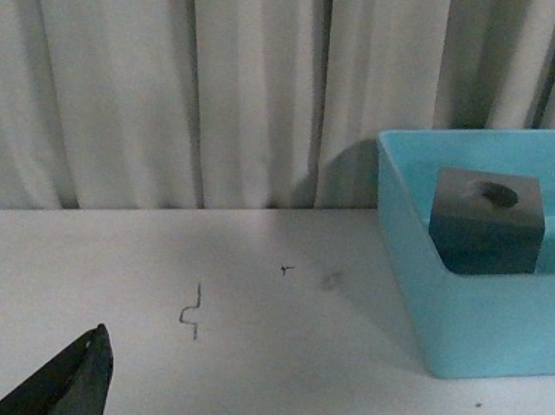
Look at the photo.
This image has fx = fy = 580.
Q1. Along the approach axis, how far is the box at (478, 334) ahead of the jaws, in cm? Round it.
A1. Approx. 23 cm

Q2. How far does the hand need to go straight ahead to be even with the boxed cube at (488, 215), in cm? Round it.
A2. Approx. 33 cm

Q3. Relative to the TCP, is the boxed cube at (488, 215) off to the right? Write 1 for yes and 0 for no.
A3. 1

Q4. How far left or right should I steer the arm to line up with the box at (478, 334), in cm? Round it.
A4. Right by 13 cm

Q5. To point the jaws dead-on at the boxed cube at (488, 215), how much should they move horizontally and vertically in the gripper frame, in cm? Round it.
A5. Right by 16 cm, down by 17 cm

